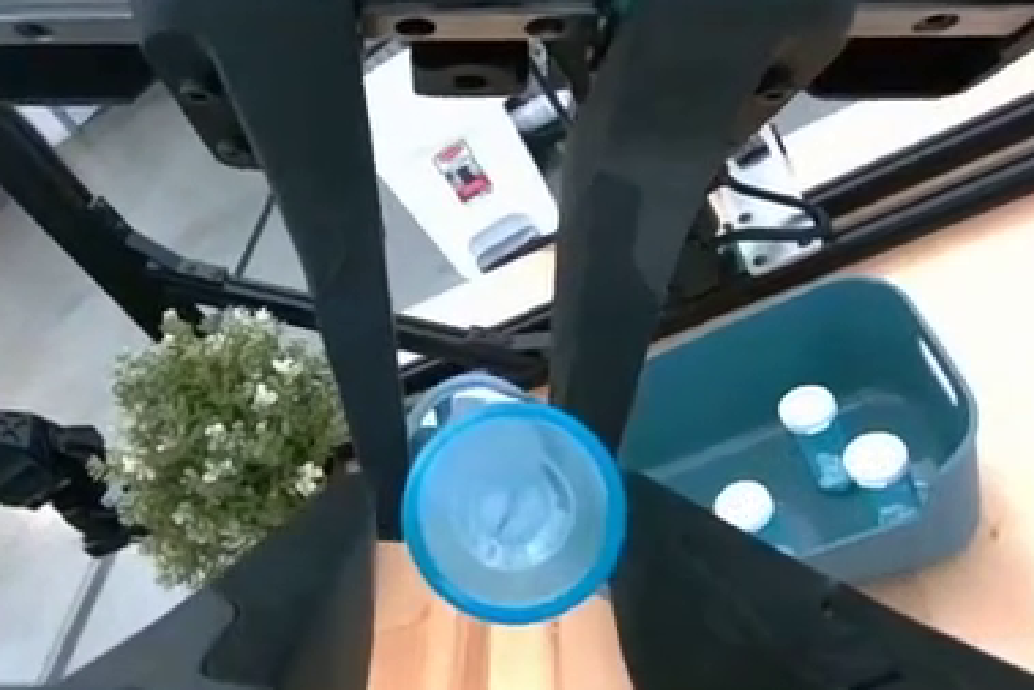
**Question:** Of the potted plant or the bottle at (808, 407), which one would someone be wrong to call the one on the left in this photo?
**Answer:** the bottle

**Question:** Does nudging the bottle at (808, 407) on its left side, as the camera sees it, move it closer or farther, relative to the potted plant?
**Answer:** farther

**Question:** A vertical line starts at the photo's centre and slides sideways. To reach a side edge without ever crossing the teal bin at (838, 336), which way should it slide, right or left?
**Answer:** left

